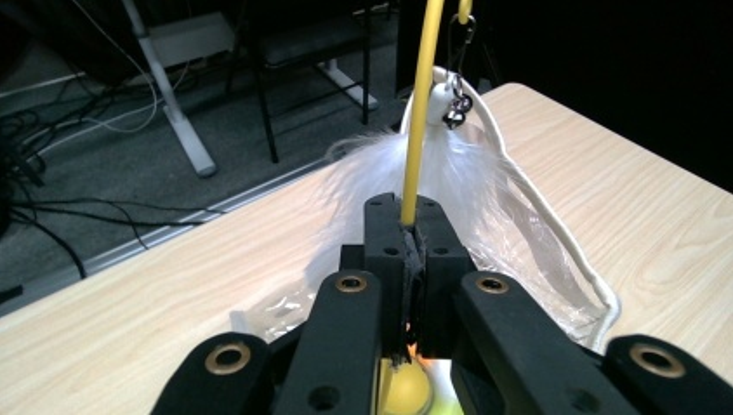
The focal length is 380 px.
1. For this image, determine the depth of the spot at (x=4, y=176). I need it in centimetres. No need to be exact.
138 cm
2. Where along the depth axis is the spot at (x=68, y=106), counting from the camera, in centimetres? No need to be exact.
175 cm
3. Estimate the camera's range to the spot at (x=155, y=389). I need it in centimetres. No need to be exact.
32 cm
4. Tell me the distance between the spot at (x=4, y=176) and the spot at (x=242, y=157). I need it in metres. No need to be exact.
0.85 m
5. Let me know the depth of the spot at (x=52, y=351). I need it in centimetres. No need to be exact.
34 cm
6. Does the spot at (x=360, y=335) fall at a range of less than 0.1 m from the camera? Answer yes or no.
yes
